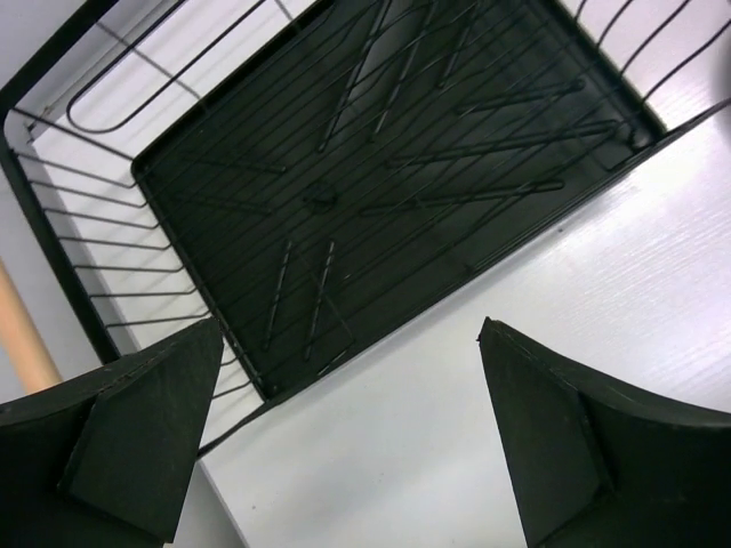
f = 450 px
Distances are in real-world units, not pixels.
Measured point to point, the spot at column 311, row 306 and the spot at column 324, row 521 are 219 mm apart.
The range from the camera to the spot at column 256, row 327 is 457 mm.
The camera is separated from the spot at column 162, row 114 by 507 mm.
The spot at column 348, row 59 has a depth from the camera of 437 mm.
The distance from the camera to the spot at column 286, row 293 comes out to 449 mm.
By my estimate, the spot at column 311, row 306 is 442 mm from the camera.
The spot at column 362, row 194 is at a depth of 435 mm.
